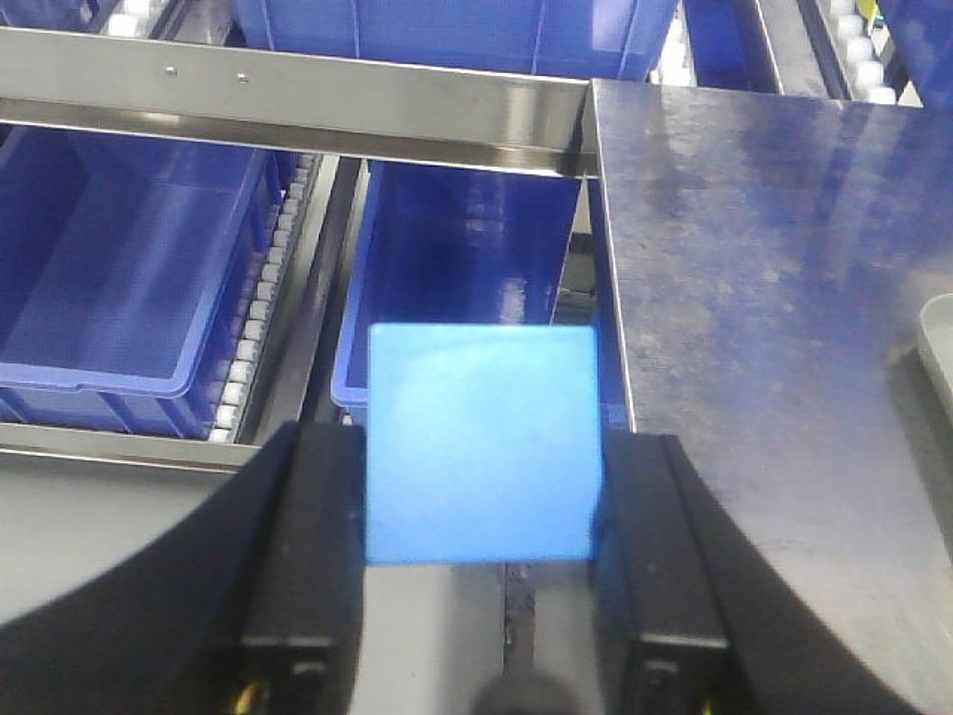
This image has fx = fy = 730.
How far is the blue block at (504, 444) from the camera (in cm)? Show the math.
Physical span ≈ 3.5 cm
Opposite edges: (367, 444), (602, 444)
Span in pixels = 602 - 367 = 235 px
Distance from the camera = focal length · physical span / span in pixels = 730 · 3.5 / 235 = 10.9 cm
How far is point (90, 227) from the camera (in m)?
1.10
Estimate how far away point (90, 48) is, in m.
0.55
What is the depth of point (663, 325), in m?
0.37
